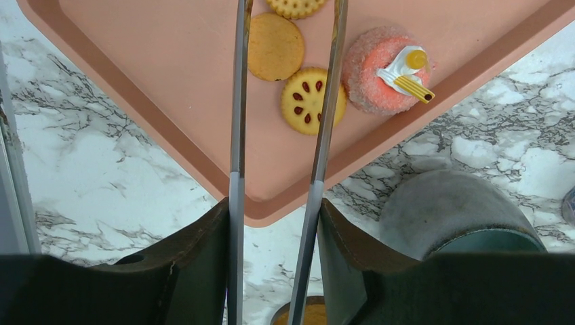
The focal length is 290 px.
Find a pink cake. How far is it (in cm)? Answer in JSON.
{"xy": [378, 45], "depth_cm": 16.9}
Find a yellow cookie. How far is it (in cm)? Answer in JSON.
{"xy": [304, 88], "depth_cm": 19.7}
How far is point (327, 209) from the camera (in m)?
0.124
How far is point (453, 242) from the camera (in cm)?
17.1
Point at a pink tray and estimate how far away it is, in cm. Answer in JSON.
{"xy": [150, 47], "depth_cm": 20.4}
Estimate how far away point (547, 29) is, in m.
0.168
